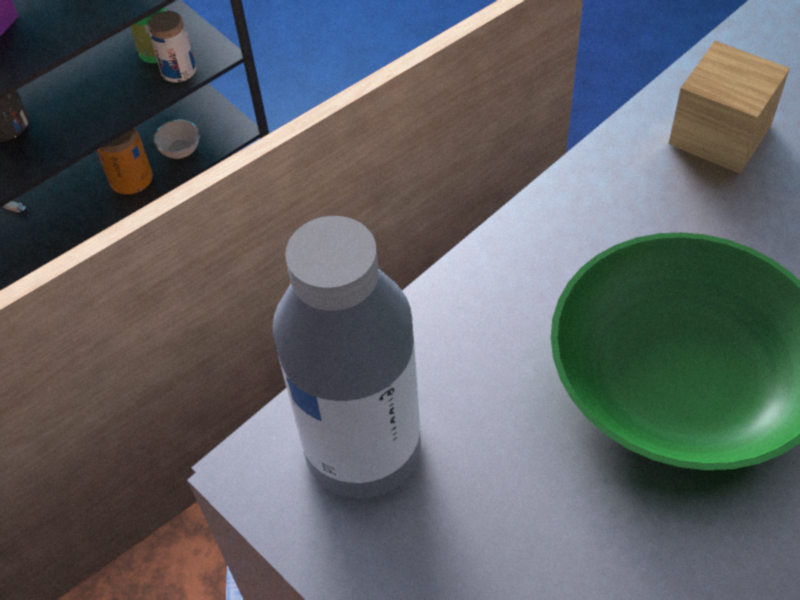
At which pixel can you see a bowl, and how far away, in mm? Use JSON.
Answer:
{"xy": [684, 350], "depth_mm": 483}

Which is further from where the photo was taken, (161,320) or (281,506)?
(161,320)

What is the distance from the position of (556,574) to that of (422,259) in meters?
1.055

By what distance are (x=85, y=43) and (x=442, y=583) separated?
139.3cm

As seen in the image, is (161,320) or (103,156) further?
(103,156)

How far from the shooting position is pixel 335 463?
1.411ft

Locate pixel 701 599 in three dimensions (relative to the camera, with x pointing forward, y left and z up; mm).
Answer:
(422, -117, -116)

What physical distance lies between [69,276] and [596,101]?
1.505 m

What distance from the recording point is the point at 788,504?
0.443m

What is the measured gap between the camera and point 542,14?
1.286 metres

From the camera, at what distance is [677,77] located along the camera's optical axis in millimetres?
589

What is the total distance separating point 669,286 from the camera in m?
0.497

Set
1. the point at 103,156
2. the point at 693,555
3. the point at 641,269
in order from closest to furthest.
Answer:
the point at 693,555 < the point at 641,269 < the point at 103,156

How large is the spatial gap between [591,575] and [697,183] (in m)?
0.216

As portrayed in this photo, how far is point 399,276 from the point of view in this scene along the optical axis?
4.794ft

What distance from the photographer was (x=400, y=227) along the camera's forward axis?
1385mm

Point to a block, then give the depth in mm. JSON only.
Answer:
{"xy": [727, 106], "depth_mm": 520}

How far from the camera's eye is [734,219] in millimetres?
530

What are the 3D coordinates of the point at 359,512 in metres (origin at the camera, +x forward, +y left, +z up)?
(0.450, 0.017, -0.088)
